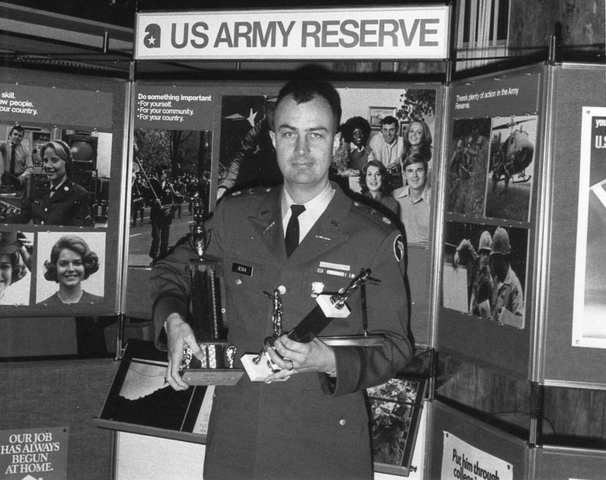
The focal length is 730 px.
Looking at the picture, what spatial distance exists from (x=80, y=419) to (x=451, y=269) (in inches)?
74.2

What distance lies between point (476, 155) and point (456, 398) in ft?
6.36

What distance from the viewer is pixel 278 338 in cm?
201

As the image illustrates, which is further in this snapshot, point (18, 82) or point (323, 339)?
point (18, 82)

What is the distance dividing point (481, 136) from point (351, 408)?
129 cm

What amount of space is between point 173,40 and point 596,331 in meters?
2.22

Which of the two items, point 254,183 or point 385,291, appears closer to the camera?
point 385,291

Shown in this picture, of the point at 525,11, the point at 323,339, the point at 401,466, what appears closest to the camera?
the point at 323,339

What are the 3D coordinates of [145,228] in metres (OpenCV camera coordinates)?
(-0.77, -0.06, 3.57)

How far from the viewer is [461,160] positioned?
311 centimetres

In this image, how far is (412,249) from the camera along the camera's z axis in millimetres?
3277

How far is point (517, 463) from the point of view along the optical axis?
2.77 metres

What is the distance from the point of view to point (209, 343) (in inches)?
87.7

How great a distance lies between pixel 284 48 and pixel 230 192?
72cm

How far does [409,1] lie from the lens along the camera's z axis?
3178 mm

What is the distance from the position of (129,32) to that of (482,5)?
175 inches

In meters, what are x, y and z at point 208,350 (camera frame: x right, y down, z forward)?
(-0.29, 0.33, 2.22)

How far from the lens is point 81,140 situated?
3.45m

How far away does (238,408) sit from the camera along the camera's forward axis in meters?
2.39

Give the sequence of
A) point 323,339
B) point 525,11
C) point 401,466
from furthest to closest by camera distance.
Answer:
point 525,11, point 401,466, point 323,339

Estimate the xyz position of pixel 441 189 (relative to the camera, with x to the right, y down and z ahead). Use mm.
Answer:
(610, -224, 3225)

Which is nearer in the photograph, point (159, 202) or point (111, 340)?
point (159, 202)

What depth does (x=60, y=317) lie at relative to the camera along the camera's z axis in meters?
3.55
